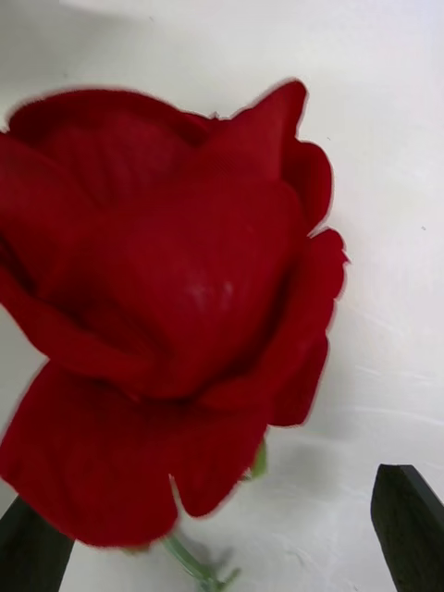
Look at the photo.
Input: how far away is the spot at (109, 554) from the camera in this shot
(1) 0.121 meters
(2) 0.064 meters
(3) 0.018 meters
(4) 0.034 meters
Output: 1
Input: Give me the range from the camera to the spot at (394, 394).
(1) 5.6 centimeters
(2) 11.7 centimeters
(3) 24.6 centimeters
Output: 2
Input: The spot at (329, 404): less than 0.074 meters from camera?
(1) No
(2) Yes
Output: 1
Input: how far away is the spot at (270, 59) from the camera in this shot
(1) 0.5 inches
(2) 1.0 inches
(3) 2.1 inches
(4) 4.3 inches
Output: 4
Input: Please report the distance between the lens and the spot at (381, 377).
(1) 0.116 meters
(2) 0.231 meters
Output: 1
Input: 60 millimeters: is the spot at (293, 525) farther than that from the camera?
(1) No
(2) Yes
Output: 2
